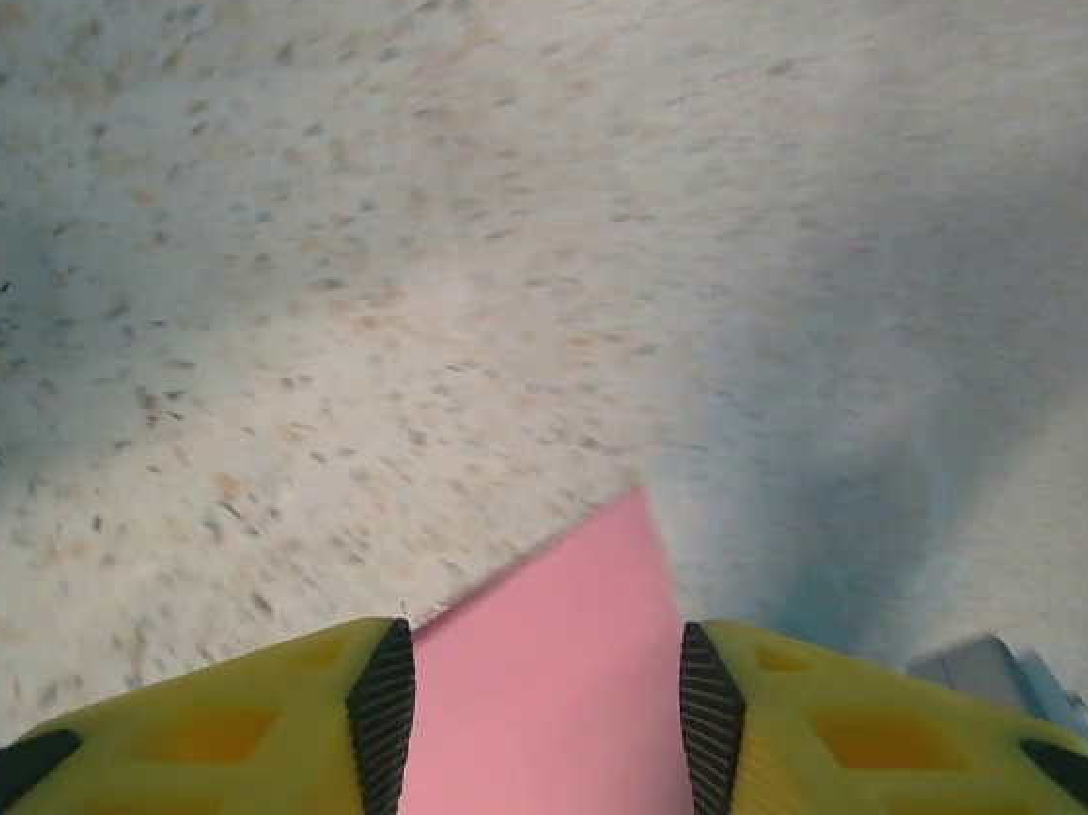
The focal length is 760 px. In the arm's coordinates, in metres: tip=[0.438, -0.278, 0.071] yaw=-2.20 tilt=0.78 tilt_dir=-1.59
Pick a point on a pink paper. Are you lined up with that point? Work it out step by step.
Pink paper: pixel (546, 743)
Spot straight below the gripper: (341, 546)
Error right in the picture ≈ 0.049 m
Error up in the picture ≈ -0.056 m
Picture right, in the arm's axes = (cos(yaw), sin(yaw)) = (cos(-2.20), sin(-2.20)) = (-0.589, -0.808)
Picture up, in the arm's axes = (-sin(yaw), cos(yaw)) = (0.808, -0.589)
Move = error right × picture right + error up × picture up = 0.049 × (-0.589, -0.808) + (-0.056) × (0.808, -0.589) = (-0.074, -0.007) m
Target = tip + move = (0.438, -0.278) + (-0.074, -0.007) = (0.364, -0.285) m
Length of the move = √((-0.074)² + (-0.007)²) = 0.074 m
Lined up (within 0.02 m)? 0.074 ≥ 0.02, so no
